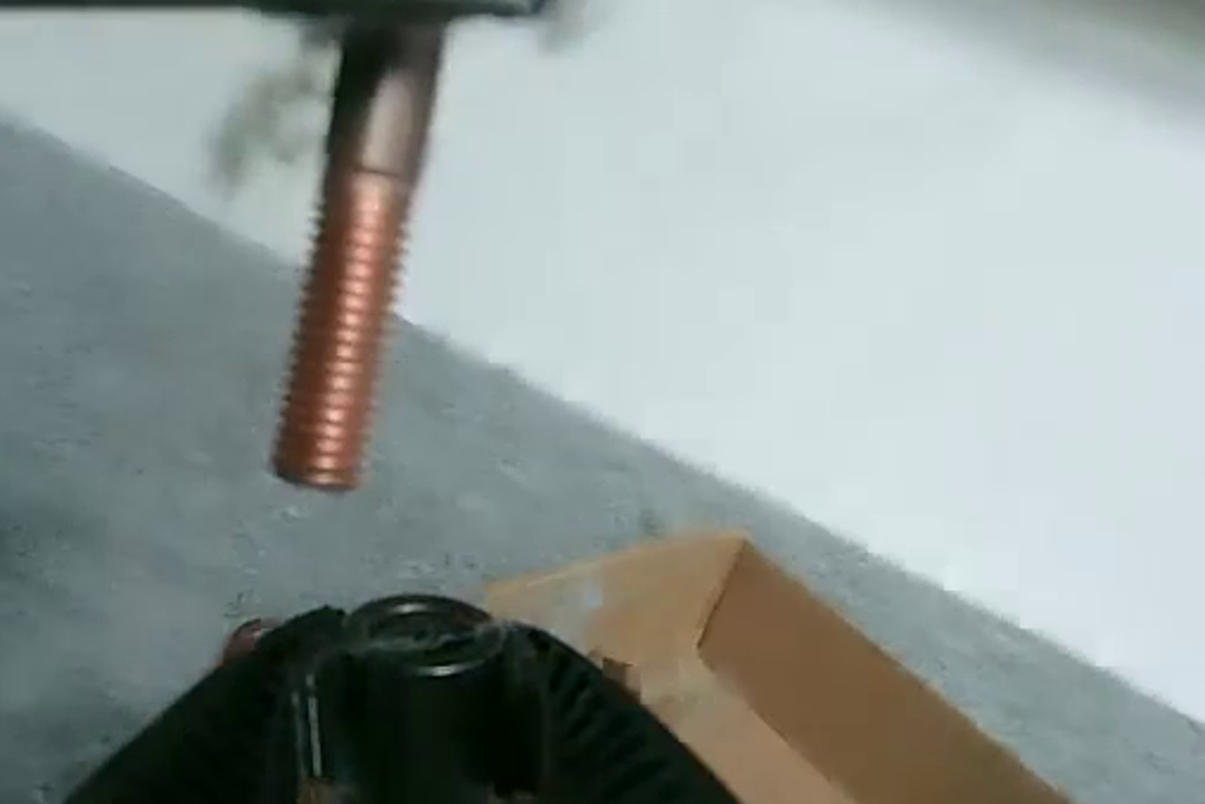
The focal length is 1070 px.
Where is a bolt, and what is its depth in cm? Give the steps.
Pixel: (345, 271)
Endpoints: (318, 486), (396, 33)
Apparent size = √((396 − 318)² + (486 − 33)²) = 460 px
Physical size ≈ 4.6 cm
Depth = focal length × physical size ÷ apparent size = 1070 × 4.6 ÷ 460 = 10.7 cm
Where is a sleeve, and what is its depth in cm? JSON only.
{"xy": [404, 783], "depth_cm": 11.4}
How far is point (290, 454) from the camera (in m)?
0.104
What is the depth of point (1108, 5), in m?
0.403
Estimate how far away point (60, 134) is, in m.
0.605
